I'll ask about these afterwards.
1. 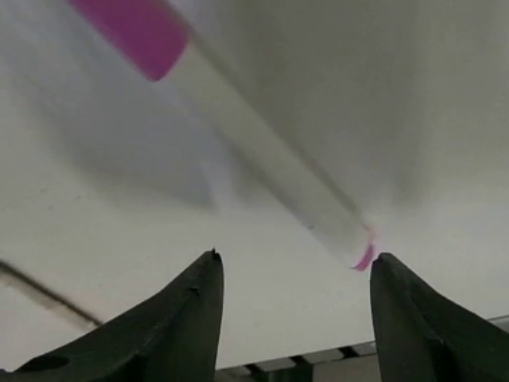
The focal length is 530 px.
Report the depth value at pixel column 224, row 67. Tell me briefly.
The camera is 0.125 m from pixel column 224, row 67.

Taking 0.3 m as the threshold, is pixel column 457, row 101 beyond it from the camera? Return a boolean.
false

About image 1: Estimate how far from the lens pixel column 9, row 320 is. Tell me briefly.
It's 0.222 m away.

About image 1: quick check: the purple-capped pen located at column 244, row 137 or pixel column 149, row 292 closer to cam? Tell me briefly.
Pretty sure it's the purple-capped pen located at column 244, row 137.

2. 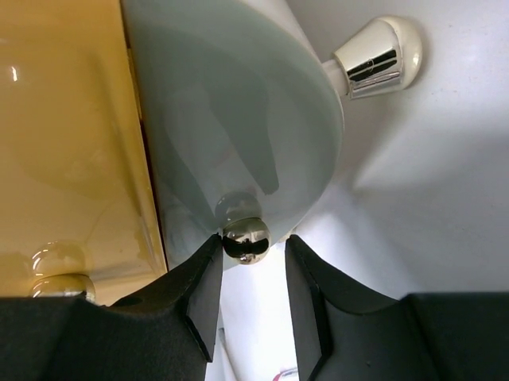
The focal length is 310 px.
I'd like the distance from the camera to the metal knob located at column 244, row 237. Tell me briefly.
I'd estimate 0.132 m.

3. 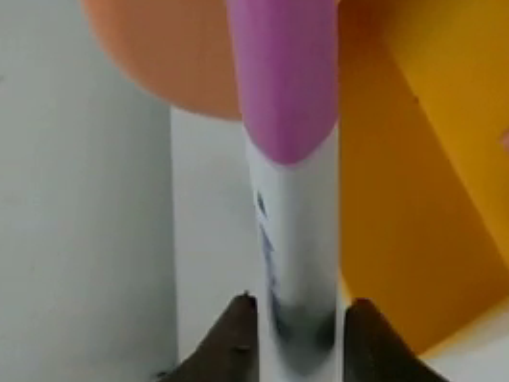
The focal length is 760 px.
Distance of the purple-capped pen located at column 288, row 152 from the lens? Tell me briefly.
I'd estimate 0.106 m.

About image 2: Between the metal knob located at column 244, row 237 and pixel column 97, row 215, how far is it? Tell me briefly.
Close to 0.056 m.

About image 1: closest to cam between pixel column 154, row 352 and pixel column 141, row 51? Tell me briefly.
Closer: pixel column 154, row 352

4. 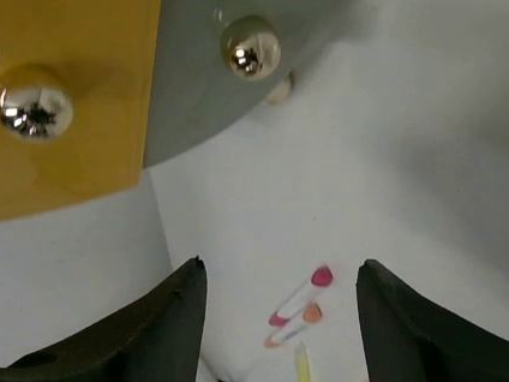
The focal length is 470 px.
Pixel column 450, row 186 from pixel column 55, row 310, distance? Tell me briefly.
Straight line: 0.760 m.

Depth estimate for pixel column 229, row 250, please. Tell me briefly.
The camera is 0.470 m from pixel column 229, row 250.

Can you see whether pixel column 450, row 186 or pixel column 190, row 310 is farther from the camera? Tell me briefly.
Pixel column 450, row 186 is more distant.

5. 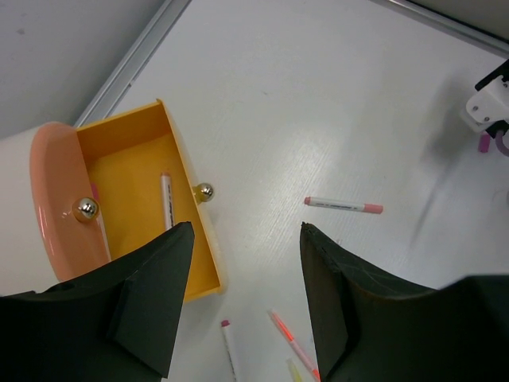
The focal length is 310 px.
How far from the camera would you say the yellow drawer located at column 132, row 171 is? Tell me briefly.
0.402 m or so.

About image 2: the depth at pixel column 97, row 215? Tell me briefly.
Estimated at 0.106 m.

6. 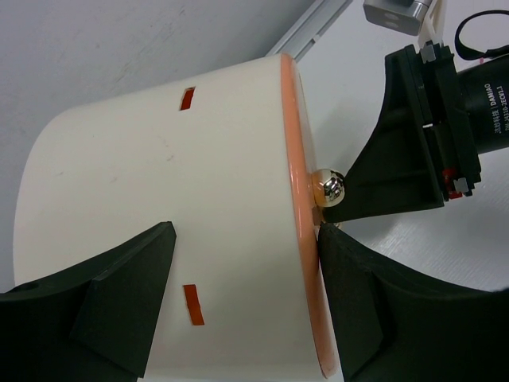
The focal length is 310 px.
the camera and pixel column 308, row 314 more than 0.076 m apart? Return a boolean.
true

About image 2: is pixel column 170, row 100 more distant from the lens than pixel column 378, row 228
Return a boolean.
false

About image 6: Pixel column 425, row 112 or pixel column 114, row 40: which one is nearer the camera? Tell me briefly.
Pixel column 425, row 112, by the look of it.

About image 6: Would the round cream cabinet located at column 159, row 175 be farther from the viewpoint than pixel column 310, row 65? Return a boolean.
false

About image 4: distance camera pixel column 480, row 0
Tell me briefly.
The depth is 0.151 m.

